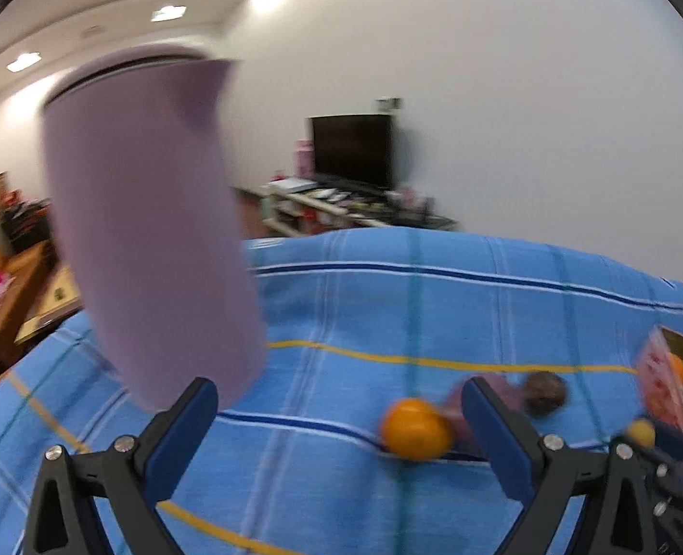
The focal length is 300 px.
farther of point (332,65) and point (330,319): Point (332,65)
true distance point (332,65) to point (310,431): 89.0 in
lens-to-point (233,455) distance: 5.6 in
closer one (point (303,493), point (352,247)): Point (303,493)
